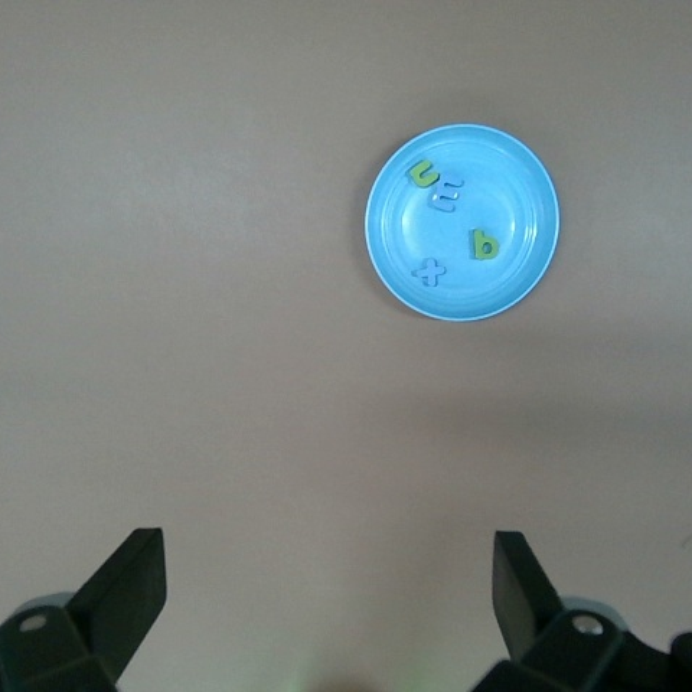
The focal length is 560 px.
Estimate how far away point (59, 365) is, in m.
0.638
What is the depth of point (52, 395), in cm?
64.5
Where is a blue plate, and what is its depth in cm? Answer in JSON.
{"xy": [463, 216], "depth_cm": 59.6}
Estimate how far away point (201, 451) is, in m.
0.653
